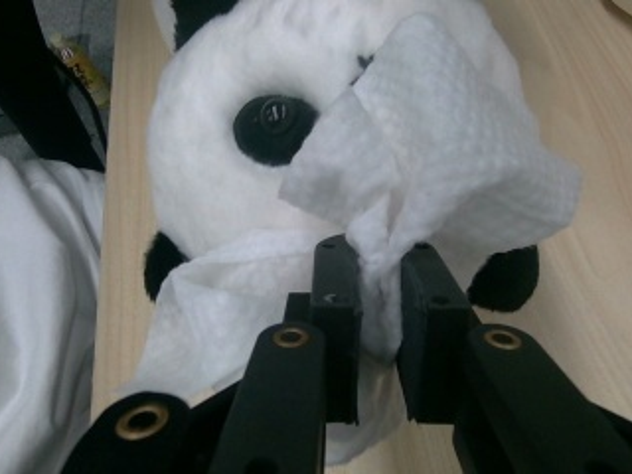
nearer to lens (point column 257, row 403 / point column 380, row 405)	point column 257, row 403
proximity winner point column 253, row 297 vs point column 463, row 447	point column 463, row 447
point column 72, row 160 vs point column 441, row 186 farther	point column 72, row 160
depth to point column 121, row 184	240mm
